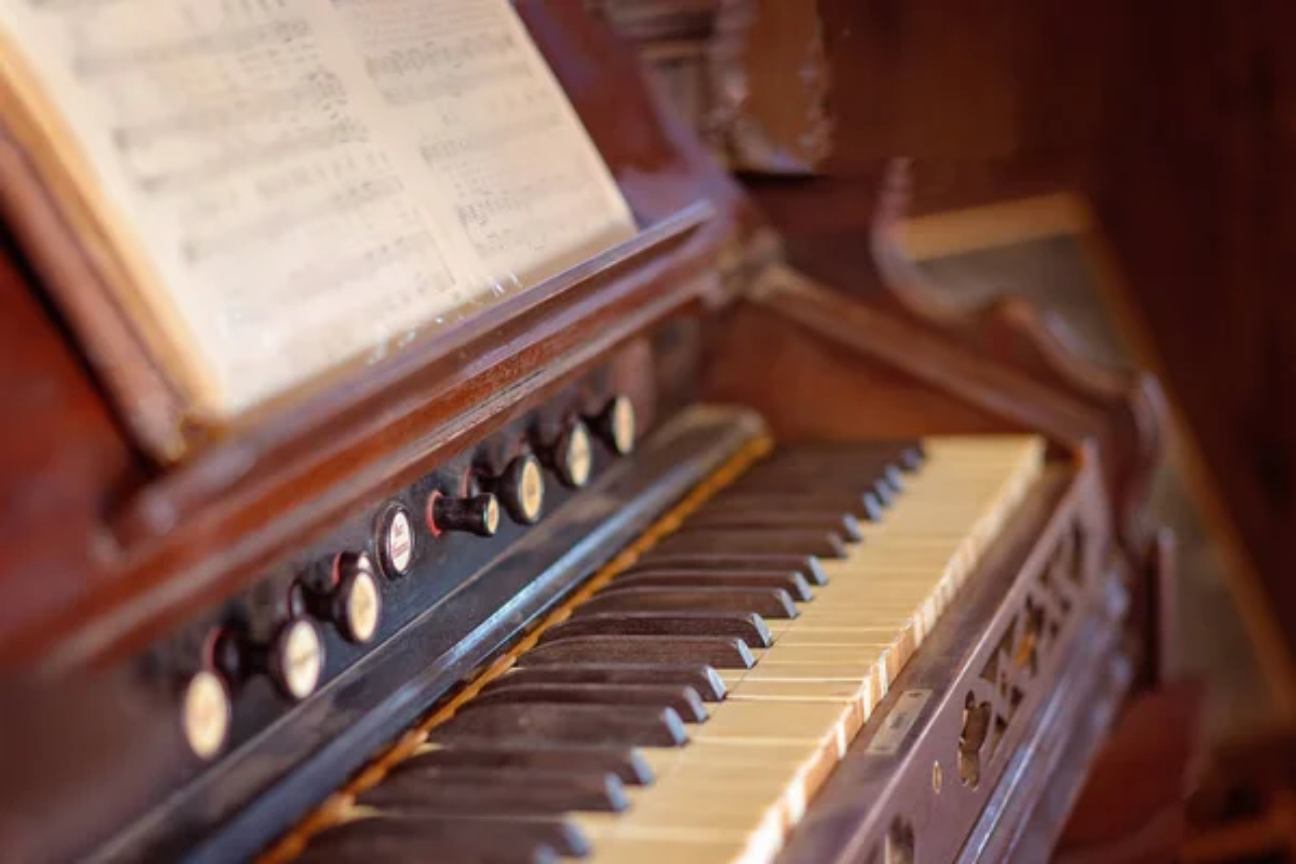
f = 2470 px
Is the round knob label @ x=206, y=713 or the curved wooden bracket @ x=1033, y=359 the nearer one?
The round knob label
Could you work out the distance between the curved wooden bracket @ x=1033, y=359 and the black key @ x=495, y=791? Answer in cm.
52.8 centimeters
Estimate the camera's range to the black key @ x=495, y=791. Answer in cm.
79.6 centimeters
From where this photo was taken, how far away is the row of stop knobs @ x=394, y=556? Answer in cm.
88.5 centimeters
